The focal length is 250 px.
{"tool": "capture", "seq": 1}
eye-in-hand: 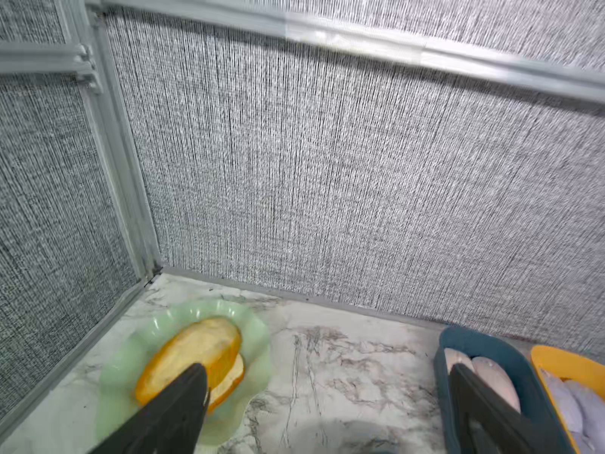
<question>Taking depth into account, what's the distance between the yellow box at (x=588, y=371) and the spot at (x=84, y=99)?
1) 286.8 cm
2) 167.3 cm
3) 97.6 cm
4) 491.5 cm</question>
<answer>3</answer>
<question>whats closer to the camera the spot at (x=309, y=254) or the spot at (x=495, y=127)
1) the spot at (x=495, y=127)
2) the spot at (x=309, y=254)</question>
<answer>1</answer>
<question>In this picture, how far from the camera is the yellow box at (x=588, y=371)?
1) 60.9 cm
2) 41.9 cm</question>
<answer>2</answer>
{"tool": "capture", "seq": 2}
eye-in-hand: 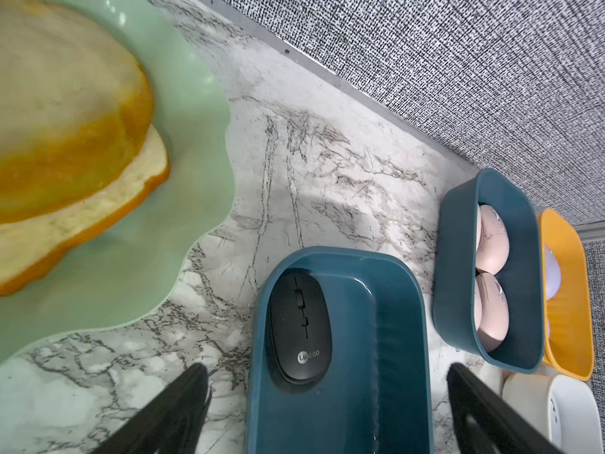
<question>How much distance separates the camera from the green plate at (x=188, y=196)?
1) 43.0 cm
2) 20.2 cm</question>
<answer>2</answer>
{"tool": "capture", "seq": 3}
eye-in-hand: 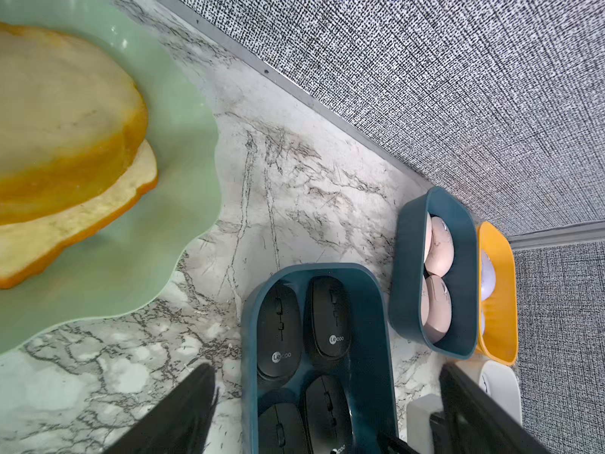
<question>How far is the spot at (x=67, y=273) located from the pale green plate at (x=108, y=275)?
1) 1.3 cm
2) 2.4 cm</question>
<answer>2</answer>
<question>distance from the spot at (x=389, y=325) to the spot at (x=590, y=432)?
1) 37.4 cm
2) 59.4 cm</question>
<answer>2</answer>
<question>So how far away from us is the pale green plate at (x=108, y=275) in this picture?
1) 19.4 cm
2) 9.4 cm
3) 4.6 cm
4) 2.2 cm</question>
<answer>1</answer>
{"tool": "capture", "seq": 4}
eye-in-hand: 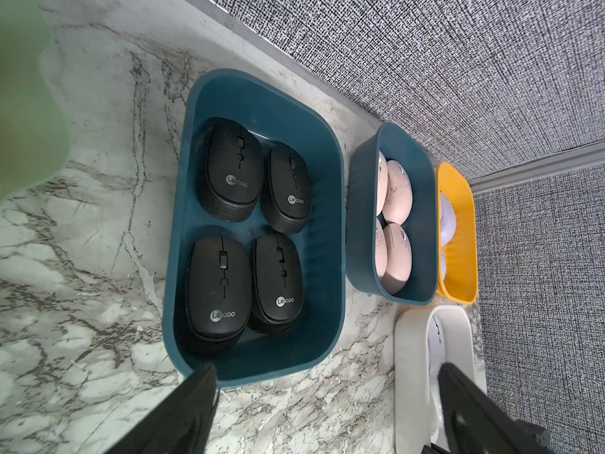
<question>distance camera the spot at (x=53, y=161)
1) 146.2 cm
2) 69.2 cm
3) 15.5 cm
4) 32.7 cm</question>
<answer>3</answer>
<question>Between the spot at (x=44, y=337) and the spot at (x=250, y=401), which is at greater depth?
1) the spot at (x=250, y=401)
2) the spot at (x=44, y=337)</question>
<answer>1</answer>
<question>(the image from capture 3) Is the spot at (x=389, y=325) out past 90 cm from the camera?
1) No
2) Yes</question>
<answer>1</answer>
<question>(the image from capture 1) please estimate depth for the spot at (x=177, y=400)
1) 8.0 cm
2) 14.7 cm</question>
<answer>1</answer>
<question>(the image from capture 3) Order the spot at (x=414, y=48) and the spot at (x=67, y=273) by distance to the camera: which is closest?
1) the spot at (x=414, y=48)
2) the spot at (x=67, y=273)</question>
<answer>2</answer>
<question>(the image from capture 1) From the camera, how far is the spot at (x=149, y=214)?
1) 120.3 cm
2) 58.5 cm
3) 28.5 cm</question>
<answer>2</answer>
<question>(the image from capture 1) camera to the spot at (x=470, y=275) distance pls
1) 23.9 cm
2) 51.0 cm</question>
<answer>2</answer>
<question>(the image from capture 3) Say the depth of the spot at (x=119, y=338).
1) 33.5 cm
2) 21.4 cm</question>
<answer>2</answer>
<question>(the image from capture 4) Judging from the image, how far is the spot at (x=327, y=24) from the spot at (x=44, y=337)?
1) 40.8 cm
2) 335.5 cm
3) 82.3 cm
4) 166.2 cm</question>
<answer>1</answer>
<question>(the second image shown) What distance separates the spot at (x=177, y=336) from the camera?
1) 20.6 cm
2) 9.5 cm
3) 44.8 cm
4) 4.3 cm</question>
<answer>1</answer>
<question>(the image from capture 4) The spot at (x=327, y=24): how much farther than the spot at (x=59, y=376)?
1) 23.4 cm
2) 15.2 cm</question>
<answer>2</answer>
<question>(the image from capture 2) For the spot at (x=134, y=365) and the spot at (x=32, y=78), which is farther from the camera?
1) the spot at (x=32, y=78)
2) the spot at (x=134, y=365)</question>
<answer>2</answer>
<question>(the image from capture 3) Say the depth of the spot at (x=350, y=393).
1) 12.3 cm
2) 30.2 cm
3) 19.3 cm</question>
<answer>2</answer>
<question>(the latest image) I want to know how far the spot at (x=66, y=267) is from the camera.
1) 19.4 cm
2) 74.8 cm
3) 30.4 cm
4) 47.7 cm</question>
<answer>1</answer>
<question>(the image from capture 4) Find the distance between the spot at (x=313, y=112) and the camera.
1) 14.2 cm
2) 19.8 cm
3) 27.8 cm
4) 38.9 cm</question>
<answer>3</answer>
